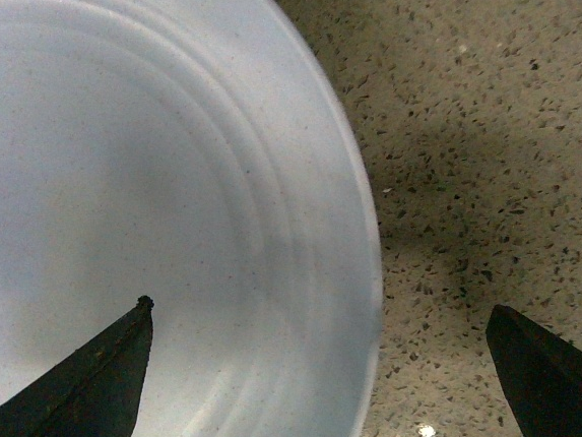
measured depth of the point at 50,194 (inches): 4.6
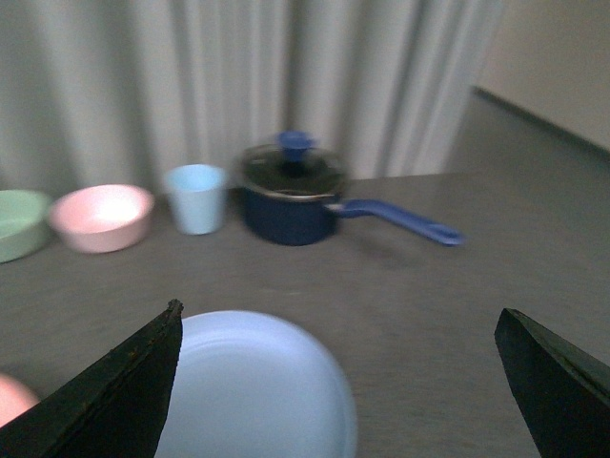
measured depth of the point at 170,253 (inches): 20.9
